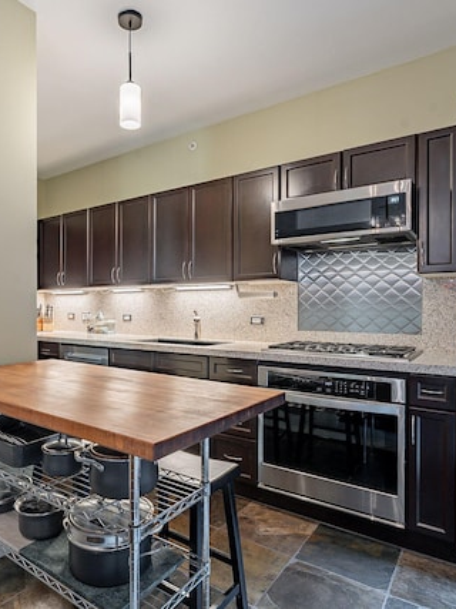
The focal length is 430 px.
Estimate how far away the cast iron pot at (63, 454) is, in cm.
153.3
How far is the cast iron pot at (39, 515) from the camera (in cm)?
160.5
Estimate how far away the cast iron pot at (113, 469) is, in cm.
122.6
